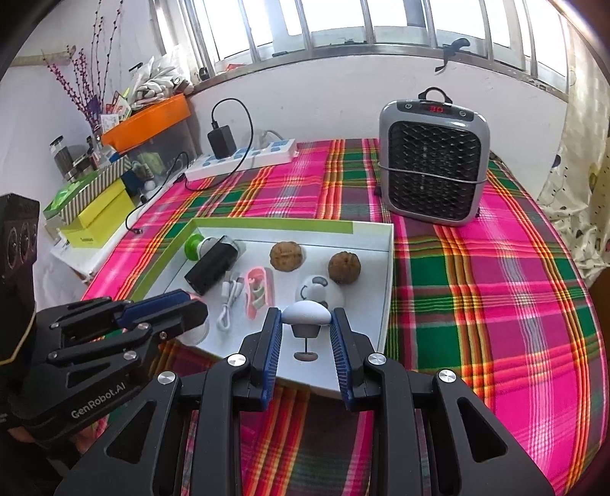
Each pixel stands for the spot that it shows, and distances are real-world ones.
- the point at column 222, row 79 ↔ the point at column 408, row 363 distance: 68.7 cm.
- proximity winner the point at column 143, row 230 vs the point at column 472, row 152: The point at column 472, row 152.
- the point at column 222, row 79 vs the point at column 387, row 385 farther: The point at column 222, row 79.
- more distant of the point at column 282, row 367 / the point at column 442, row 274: The point at column 442, row 274.
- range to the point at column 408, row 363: 14.7 cm.
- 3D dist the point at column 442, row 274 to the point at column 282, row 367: 16.1 cm.
